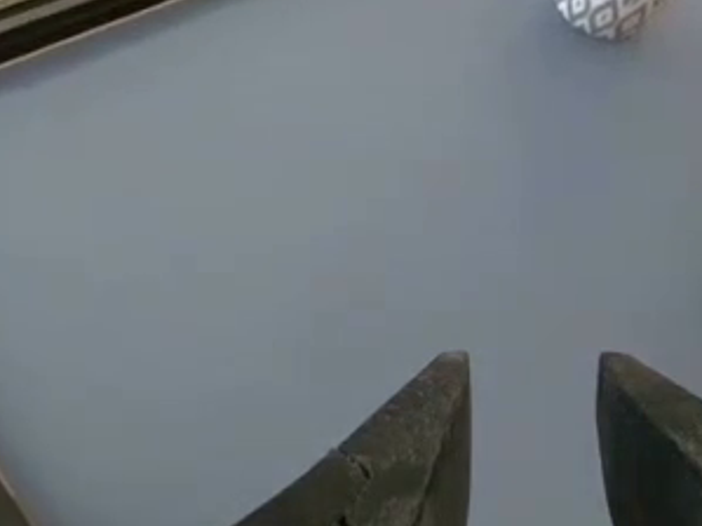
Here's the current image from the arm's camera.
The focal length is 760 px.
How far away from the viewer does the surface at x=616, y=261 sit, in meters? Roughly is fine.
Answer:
0.38 m
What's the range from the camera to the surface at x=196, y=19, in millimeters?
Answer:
420 mm
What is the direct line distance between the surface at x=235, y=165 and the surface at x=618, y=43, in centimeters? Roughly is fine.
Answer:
25 cm
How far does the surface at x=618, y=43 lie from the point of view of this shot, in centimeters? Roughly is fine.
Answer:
46 cm
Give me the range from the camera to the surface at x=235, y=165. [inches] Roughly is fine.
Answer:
15 in
